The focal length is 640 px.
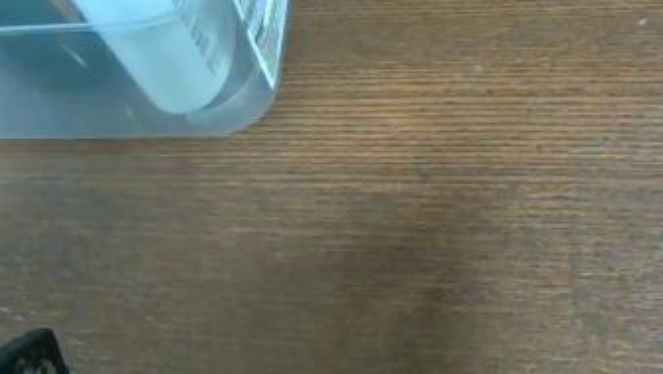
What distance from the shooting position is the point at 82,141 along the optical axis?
0.218 metres

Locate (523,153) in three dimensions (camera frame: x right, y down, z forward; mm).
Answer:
(57, -10, 189)

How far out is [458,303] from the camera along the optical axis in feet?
0.580

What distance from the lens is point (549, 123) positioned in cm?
19.1

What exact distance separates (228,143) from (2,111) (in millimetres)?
70

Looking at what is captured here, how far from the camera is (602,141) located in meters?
0.186

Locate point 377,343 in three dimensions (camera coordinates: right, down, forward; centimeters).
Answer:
(1.3, 4.2, 17.7)

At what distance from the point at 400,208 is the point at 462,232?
1.9 centimetres

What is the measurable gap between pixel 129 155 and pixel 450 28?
0.372 ft

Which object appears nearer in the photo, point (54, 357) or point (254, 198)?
point (54, 357)

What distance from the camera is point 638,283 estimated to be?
0.170 meters

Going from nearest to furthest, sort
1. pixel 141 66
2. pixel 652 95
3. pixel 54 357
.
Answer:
pixel 54 357 < pixel 141 66 < pixel 652 95

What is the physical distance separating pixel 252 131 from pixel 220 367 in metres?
0.072

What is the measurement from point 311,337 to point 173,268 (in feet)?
0.154

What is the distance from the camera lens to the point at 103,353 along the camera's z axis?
0.190 m

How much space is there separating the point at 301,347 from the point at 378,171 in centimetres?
5.5

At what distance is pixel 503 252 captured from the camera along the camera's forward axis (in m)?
0.180

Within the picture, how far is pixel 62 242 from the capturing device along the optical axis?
0.205 meters

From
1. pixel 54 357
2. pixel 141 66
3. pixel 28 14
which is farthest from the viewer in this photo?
pixel 141 66

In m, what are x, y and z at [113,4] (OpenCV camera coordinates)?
(-0.047, -0.040, 0.140)

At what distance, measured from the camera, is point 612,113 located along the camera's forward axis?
7.43 inches

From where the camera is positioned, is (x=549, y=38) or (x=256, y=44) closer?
(x=256, y=44)

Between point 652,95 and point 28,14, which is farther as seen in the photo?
point 652,95
